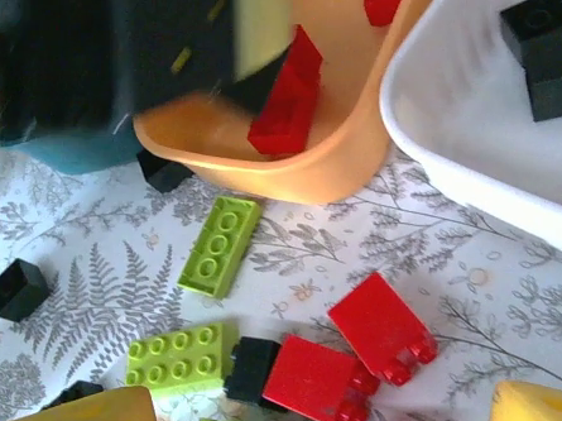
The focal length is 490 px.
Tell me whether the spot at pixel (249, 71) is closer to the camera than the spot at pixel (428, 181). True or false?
true

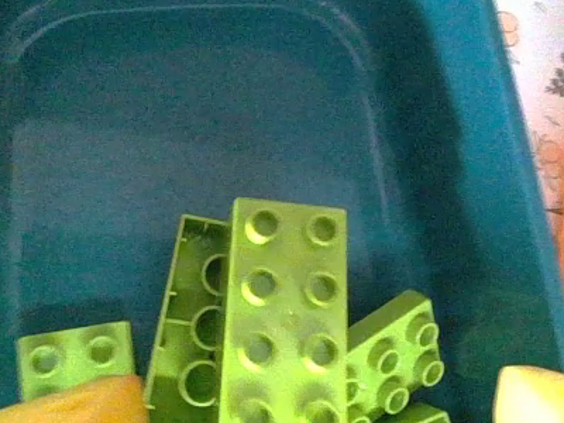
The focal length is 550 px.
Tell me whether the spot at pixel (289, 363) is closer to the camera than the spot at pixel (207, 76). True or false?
true

